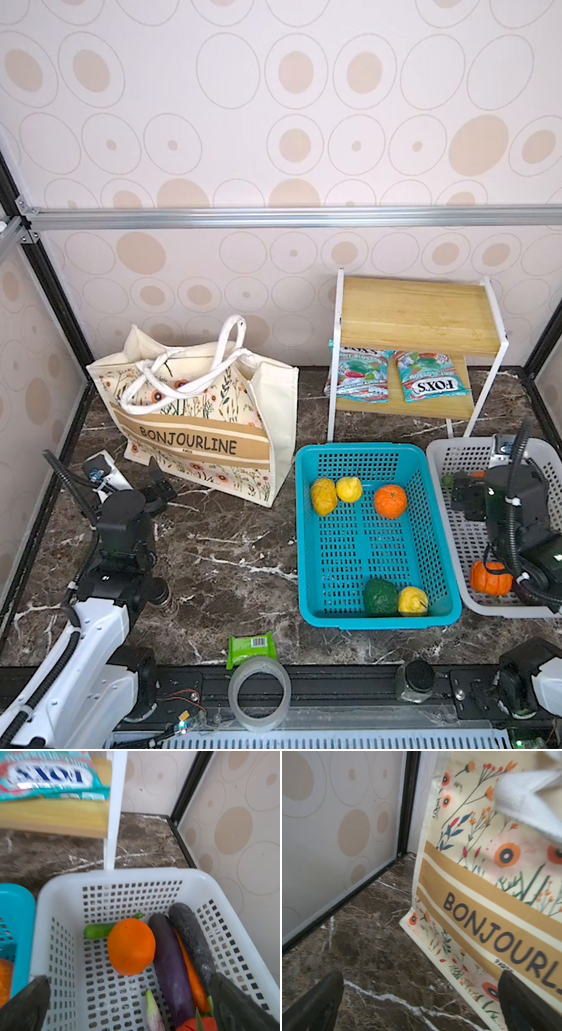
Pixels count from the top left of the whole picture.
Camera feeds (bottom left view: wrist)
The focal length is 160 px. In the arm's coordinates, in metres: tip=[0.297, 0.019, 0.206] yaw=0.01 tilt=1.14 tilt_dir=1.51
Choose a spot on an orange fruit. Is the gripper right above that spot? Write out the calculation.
Orange fruit: at (131, 946)
Going straight down, the gripper lands at: (109, 1009)
Gap right in the image ~ 0.022 m
Gap up in the image ~ 0.059 m
Image right, in the arm's axes = (cos(yaw), sin(yaw)) = (cos(0.01), sin(0.01)) = (1.000, 0.010)
Image up, in the arm's axes = (-sin(yaw), cos(yaw)) = (-0.010, 1.000)
Move = gap right * image right + gap up * image up = 0.022 * (1.000, 0.010) + 0.059 * (-0.010, 1.000) = (0.021, 0.059) m
Target = tip + move = (0.297, 0.019) + (0.021, 0.059) = (0.318, 0.078) m
Length of the move = sqrt(0.021**2 + 0.059**2) = 0.063 m
Lined up (within 0.02 m)? 0.063 >= 0.02, so no
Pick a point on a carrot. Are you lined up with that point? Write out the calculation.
Carrot: at (191, 980)
Going straight down, the gripper lands at: (109, 1009)
Gap right in the image ~ 0.119 m
Gap up in the image ~ 0.032 m
Image right, in the arm's axes = (cos(yaw), sin(yaw)) = (cos(0.01), sin(0.01)) = (1.000, 0.010)
Image up, in the arm's axes = (-sin(yaw), cos(yaw)) = (-0.010, 1.000)
Move = gap right * image right + gap up * image up = 0.119 * (1.000, 0.010) + 0.032 * (-0.010, 1.000) = (0.119, 0.033) m
Target = tip + move = (0.297, 0.019) + (0.119, 0.033) = (0.416, 0.052) m
Length of the move = sqrt(0.119**2 + 0.033**2) = 0.123 m
Lined up (within 0.02 m)? 0.123 >= 0.02, so no
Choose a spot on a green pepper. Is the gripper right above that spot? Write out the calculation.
Green pepper: at (100, 930)
Going straight down, the gripper lands at: (109, 1009)
Gap right in the image ~ -0.022 m
Gap up in the image ~ 0.099 m
Image right, in the arm's axes = (cos(yaw), sin(yaw)) = (cos(0.01), sin(0.01)) = (1.000, 0.010)
Image up, in the arm's axes = (-sin(yaw), cos(yaw)) = (-0.010, 1.000)
Move = gap right * image right + gap up * image up = -0.022 * (1.000, 0.010) + 0.099 * (-0.010, 1.000) = (-0.023, 0.099) m
Target = tip + move = (0.297, 0.019) + (-0.023, 0.099) = (0.274, 0.118) m
Length of the move = sqrt((-0.023)**2 + 0.099**2) = 0.102 m
Lined up (within 0.02 m)? 0.102 >= 0.02, so no
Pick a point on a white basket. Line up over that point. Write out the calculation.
White basket: at (124, 875)
Going straight down, the gripper lands at: (109, 1009)
Gap right in the image ~ 0.005 m
Gap up in the image ~ 0.144 m
Image right, in the arm's axes = (cos(yaw), sin(yaw)) = (cos(0.01), sin(0.01)) = (1.000, 0.010)
Image up, in the arm's axes = (-sin(yaw), cos(yaw)) = (-0.010, 1.000)
Move = gap right * image right + gap up * image up = 0.005 * (1.000, 0.010) + 0.144 * (-0.010, 1.000) = (0.004, 0.144) m
Target = tip + move = (0.297, 0.019) + (0.004, 0.144) = (0.301, 0.163) m
Length of the move = sqrt(0.004**2 + 0.144**2) = 0.144 m
Lined up before the move (within 0.02 m)? 0.144 >= 0.02, so no
